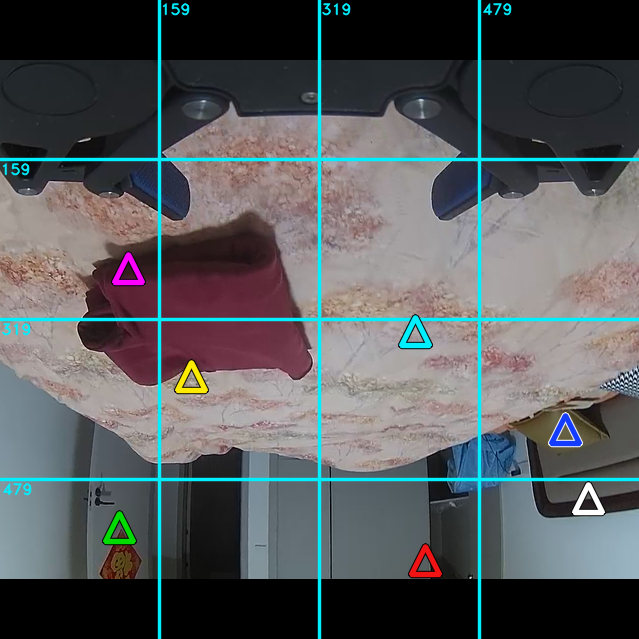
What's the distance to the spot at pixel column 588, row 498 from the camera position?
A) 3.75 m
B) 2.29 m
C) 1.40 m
C
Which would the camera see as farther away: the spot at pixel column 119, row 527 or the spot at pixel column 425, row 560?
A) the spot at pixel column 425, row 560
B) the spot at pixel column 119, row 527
A
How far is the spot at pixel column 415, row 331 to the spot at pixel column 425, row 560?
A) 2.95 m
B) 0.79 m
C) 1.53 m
A
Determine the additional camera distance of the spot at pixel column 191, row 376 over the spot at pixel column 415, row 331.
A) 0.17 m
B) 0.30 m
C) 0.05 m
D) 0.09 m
A
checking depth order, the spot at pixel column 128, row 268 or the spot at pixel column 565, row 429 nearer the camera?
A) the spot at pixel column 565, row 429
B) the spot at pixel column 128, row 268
B
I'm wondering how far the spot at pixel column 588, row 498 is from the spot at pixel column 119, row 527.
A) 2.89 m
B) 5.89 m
A
